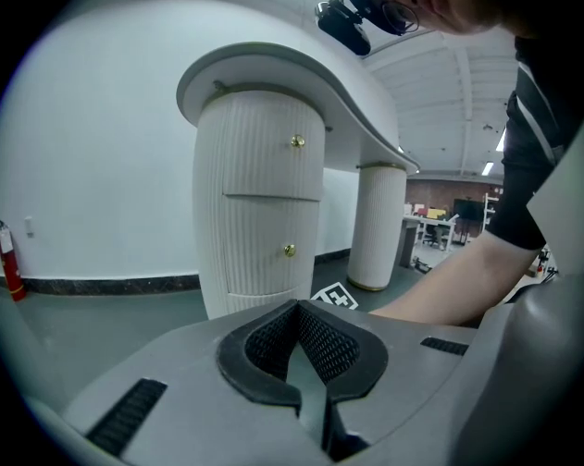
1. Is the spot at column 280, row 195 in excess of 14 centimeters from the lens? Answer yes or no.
Yes
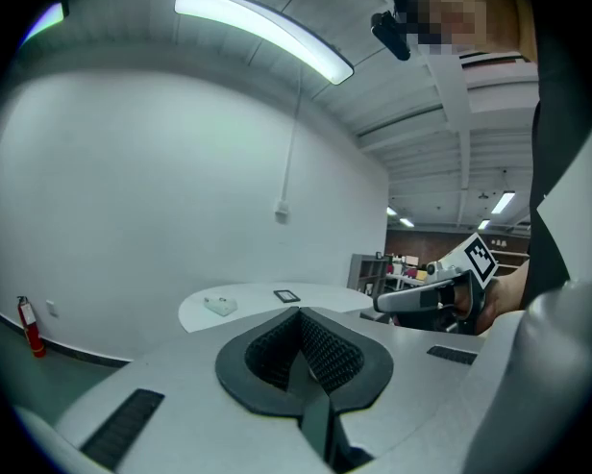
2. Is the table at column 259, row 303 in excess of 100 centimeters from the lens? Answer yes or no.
No
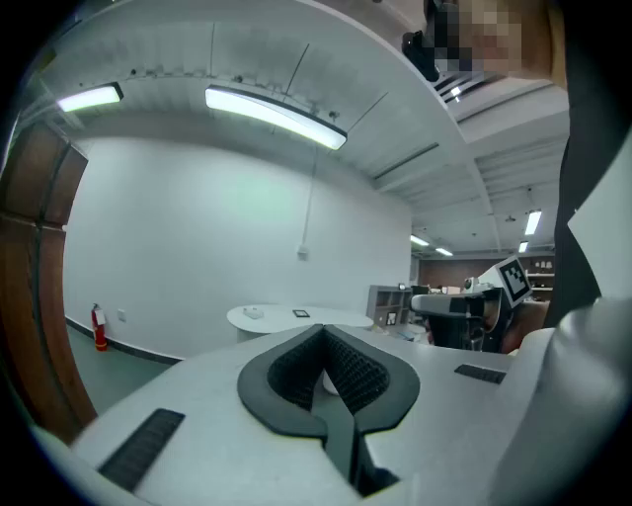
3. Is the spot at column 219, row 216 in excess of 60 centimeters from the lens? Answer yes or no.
Yes
